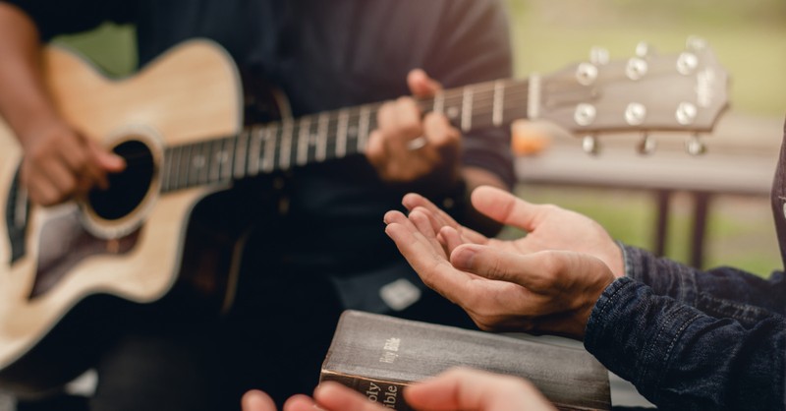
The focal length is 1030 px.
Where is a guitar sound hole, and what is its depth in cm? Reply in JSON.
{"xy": [125, 183], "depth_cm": 115.9}
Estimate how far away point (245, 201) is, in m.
1.131
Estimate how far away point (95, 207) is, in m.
1.166
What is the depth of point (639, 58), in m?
0.868
